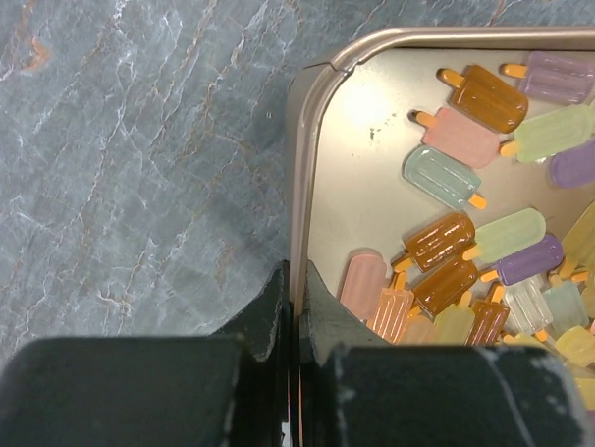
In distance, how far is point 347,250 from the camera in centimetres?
16.8

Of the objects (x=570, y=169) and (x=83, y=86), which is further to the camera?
(x=83, y=86)

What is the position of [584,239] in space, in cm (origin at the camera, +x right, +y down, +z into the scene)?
(12.8, 0.7, 16.9)

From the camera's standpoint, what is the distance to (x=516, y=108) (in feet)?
0.496

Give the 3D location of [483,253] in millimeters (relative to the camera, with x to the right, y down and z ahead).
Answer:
(82, 13, 169)

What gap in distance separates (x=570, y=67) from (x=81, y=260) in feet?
0.846

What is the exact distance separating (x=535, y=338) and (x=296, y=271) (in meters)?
0.134

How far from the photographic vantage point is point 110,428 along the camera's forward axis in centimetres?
3.0

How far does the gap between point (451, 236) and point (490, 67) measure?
0.070 meters

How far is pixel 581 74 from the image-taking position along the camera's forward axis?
5.81 inches

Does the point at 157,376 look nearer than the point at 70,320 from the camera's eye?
Yes

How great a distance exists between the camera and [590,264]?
171 mm

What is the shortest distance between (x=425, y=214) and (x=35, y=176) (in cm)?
21.2

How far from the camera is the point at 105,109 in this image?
20.4 cm

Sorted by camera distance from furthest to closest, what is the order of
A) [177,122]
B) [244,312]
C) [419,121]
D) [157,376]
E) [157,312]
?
1. [157,312]
2. [177,122]
3. [419,121]
4. [244,312]
5. [157,376]

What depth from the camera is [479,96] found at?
151mm

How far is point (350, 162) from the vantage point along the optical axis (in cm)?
15.9

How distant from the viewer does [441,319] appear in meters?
0.175

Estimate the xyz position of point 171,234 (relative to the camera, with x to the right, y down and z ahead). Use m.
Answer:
(-0.069, 0.006, 0.212)

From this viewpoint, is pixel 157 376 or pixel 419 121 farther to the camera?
pixel 419 121

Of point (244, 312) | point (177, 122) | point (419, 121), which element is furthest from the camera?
point (177, 122)

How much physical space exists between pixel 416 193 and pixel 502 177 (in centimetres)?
3.7

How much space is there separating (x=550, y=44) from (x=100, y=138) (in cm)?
21.2
